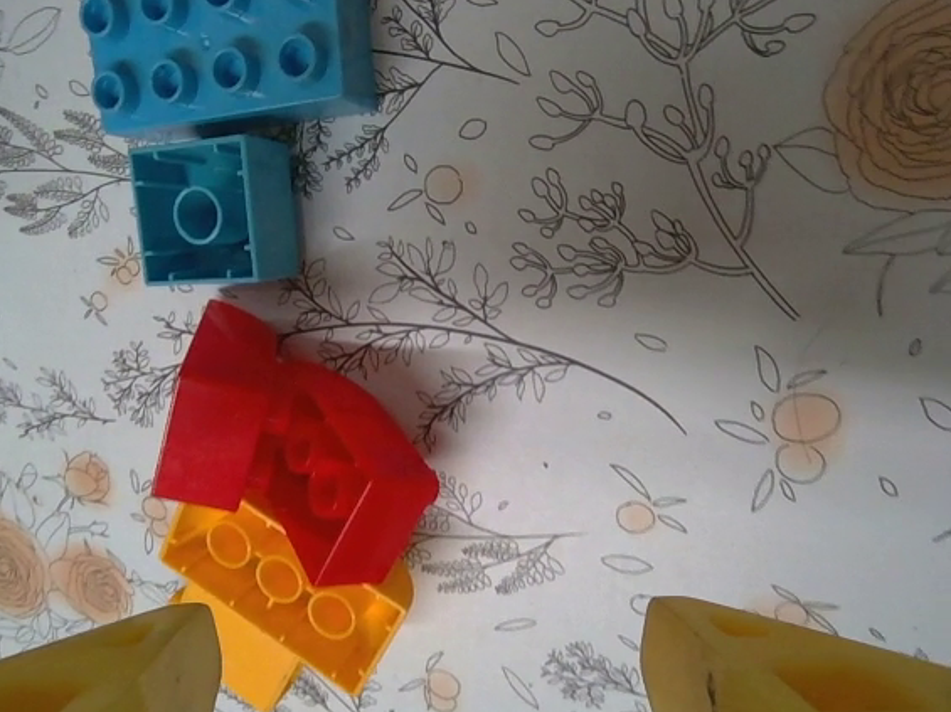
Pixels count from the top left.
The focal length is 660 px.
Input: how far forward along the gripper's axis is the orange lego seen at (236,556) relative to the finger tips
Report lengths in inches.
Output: approx. 2.5 inches
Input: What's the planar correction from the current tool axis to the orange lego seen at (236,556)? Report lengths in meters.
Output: left: 0.048 meters / down: 0.040 meters
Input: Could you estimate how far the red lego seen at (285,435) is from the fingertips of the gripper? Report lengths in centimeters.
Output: approx. 7.7 centimeters
